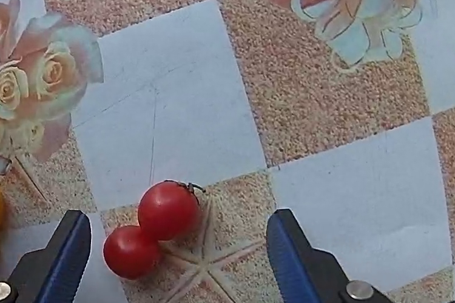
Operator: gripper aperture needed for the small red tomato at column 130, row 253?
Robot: 1.9 cm
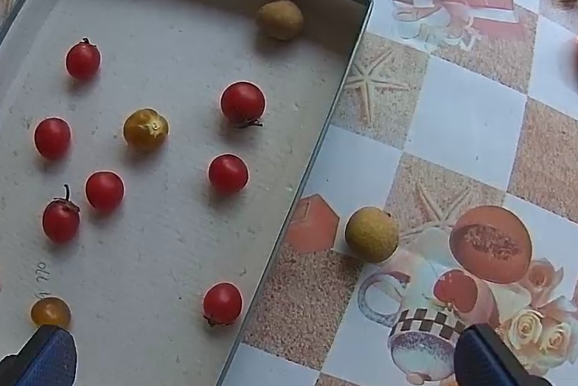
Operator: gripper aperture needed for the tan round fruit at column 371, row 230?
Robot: 2.6 cm
